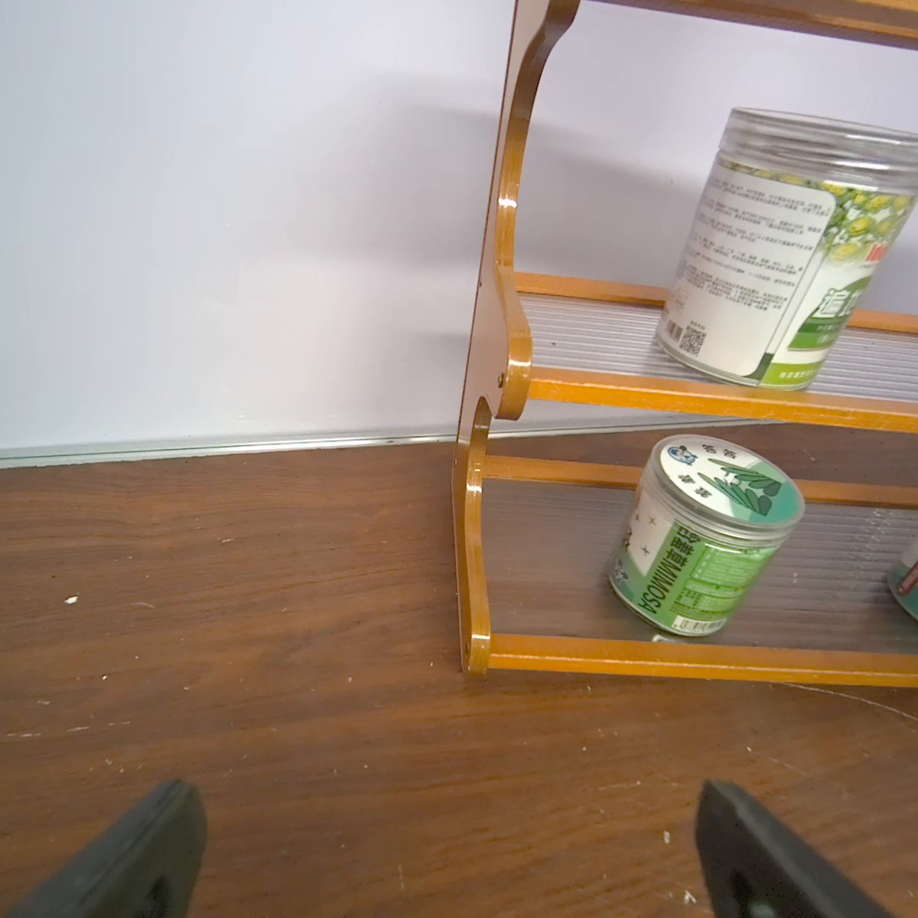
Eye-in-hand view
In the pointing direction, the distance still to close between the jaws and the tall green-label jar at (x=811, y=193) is 17.6 centimeters.
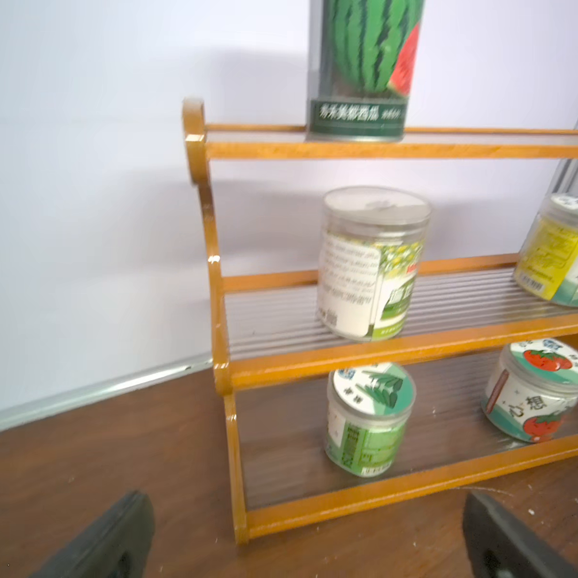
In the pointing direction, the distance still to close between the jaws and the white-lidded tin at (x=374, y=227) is 16.7 centimeters.
